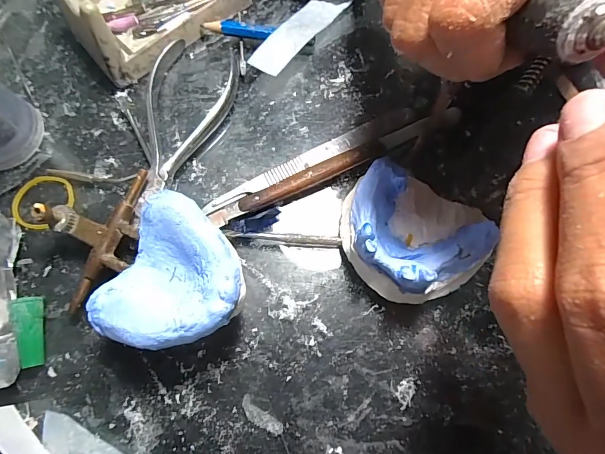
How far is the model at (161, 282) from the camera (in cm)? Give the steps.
Edge pixels: (192, 200), (111, 340)
Real size parallel to the image plane ~ 7.3 cm
Size in pixels = sqrt((192 - 111)**2 + (340 - 200)**2) = 162 px
Focal length ~ 370 px
Depth = focal length * real size / size in pixels = 370 * 7.3 / 162 = 16.7 cm
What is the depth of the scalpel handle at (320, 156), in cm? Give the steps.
Edge pixels: (208, 217), (410, 109)
Real size parallel to the image plane ~ 12.6 cm
Size in pixels = sqrt((410 - 208)**2 + (217 - 109)**2) = 229 px
Depth = focal length * real size / size in pixels = 370 * 12.6 / 229 = 20.4 cm
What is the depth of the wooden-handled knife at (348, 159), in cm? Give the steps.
Edge pixels: (211, 221), (452, 107)
Real size parallel to the image plane ~ 14.5 cm
Size in pixels = sqrt((452 - 211)**2 + (221 - 107)**2) = 267 px
Depth = focal length * real size / size in pixels = 370 * 14.5 / 267 = 20.1 cm
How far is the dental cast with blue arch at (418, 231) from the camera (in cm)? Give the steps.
Edge pixels: (343, 201), (473, 276)
Real size parallel to the image plane ~ 7.1 cm
Size in pixels = sqrt((473 - 343)**2 + (276 - 201)**2) = 150 px
Depth = focal length * real size / size in pixels = 370 * 7.1 / 150 = 17.5 cm
